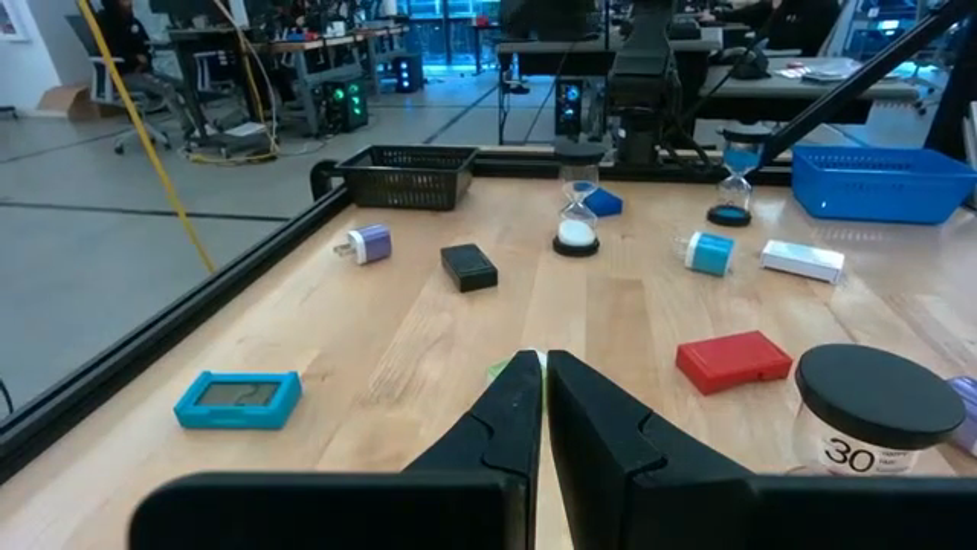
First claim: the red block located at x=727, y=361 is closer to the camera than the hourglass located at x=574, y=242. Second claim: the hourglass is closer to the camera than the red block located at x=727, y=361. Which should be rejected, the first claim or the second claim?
The second claim.

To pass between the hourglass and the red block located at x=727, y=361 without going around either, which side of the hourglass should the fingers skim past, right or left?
Right.

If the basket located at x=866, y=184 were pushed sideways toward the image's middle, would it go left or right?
Left.

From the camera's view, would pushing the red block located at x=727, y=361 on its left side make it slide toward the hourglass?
No.

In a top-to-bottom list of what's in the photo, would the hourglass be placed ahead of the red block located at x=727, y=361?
Yes.

